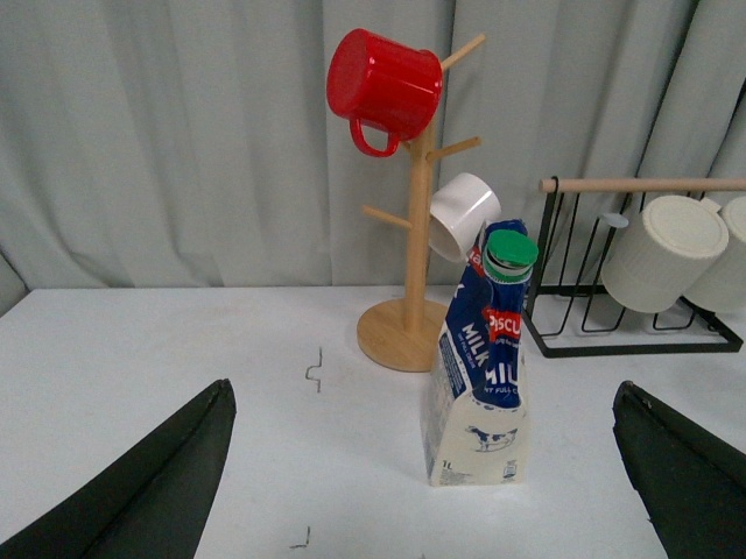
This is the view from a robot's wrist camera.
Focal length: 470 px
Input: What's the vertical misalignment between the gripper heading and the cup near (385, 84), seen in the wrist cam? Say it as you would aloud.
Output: One inch up.
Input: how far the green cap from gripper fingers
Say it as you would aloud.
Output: Seven inches.
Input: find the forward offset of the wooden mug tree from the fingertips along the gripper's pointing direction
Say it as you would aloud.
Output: Fourteen inches.
